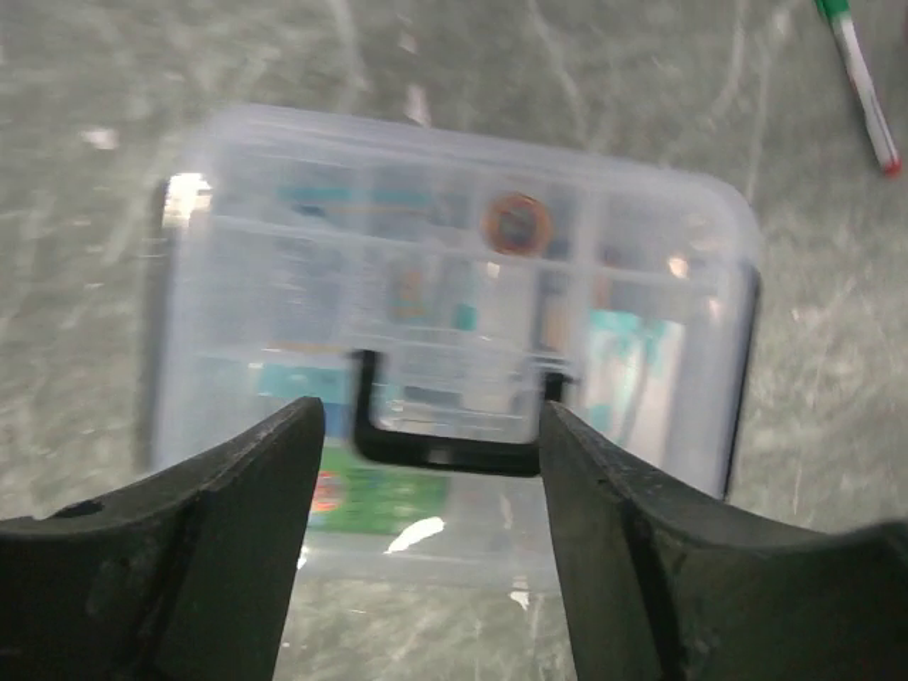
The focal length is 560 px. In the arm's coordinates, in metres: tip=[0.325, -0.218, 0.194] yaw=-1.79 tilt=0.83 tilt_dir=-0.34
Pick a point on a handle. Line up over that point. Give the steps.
Handle: at (417, 450)
Going straight down, the gripper lands at: (440, 388)
Offset right in the image: about -0.009 m
Offset up in the image: about -0.023 m
Image right, in the arm's axes = (cos(yaw), sin(yaw)) = (cos(-1.79), sin(-1.79)) = (-0.217, -0.976)
Image up, in the arm's axes = (-sin(yaw), cos(yaw)) = (0.976, -0.217)
Move = offset right * image right + offset up * image up = -0.009 * (-0.217, -0.976) + (-0.023) * (0.976, -0.217) = (-0.020, 0.014) m
New position = tip + move = (0.325, -0.218) + (-0.020, 0.014) = (0.305, -0.204) m
Length of the move = sqrt((-0.020)^2 + 0.014^2) = 0.024 m
Lined up already (within 0.02 m)? 0.024 >= 0.02, so no
